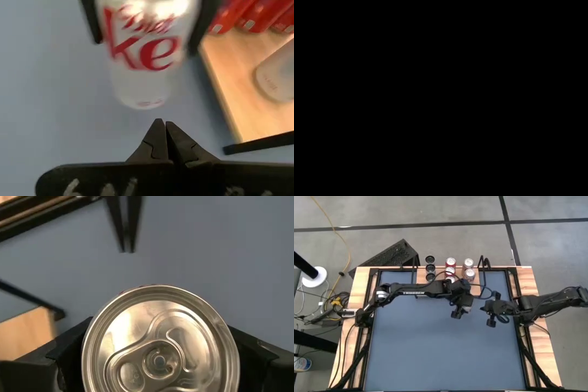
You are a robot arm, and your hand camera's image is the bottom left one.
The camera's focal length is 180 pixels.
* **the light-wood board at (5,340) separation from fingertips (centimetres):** 21.1
